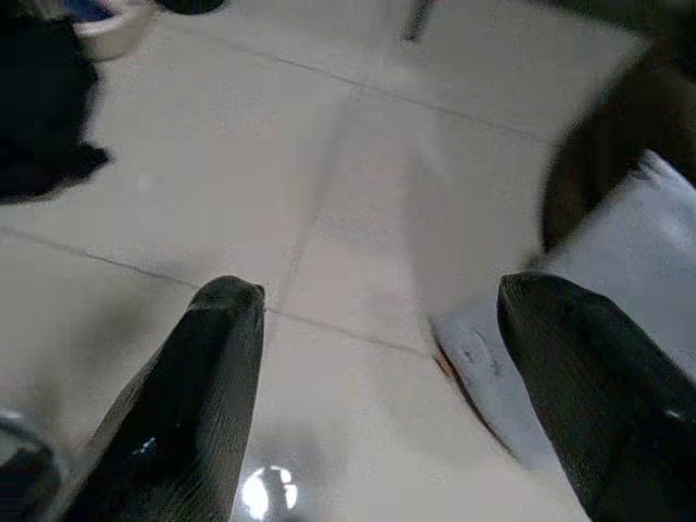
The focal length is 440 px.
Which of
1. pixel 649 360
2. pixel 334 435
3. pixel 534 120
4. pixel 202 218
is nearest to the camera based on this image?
pixel 649 360

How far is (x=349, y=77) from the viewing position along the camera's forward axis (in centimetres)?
94.5

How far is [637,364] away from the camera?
0.206 ft

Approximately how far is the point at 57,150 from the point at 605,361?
927mm

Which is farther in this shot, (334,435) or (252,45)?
(252,45)

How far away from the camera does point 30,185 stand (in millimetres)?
789

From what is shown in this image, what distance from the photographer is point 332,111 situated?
89.4 centimetres

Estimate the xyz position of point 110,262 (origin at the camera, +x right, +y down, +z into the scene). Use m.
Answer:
(-0.402, 0.012, 0.754)

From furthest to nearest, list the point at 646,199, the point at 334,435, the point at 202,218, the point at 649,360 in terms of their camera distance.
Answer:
the point at 202,218
the point at 334,435
the point at 646,199
the point at 649,360

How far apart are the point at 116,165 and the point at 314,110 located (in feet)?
1.266

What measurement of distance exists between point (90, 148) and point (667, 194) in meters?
0.887

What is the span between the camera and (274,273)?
732 mm

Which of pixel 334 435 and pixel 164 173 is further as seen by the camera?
pixel 164 173

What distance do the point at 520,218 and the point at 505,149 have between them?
16.3cm

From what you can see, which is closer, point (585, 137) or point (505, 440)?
point (505, 440)

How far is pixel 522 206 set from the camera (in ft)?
2.823

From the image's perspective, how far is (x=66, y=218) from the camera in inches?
30.98

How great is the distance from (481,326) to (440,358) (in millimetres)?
93

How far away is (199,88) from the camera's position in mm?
873

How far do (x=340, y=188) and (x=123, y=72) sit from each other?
48.9 centimetres

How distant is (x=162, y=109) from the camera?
845mm

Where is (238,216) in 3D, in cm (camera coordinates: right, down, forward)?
(-19.0, -6.8, 78.1)

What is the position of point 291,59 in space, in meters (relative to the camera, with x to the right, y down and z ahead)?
(-0.117, -0.419, 0.946)
